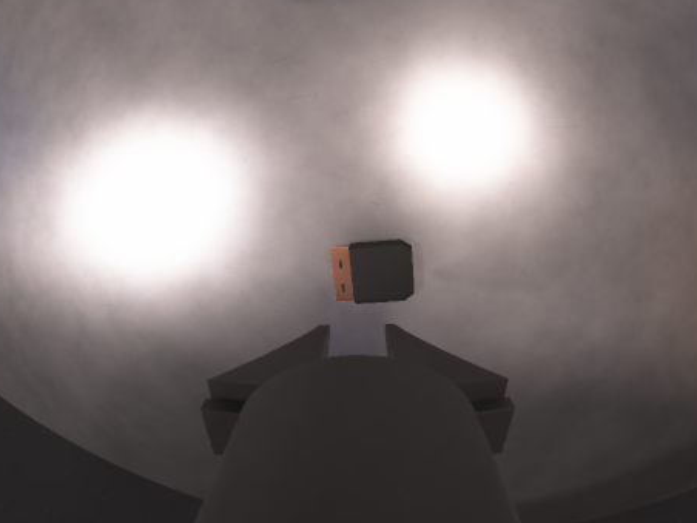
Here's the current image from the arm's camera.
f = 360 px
Is the plug at (373, 272) more in the foreground than the spot at (121, 312)? Answer yes or no. -> yes
Pick the nearer of the spot at (117, 113) and the spot at (406, 6). -> It's the spot at (406, 6).
Camera-wise, the spot at (281, 102) or the spot at (227, 255), which is closer? -> Closer: the spot at (281, 102)
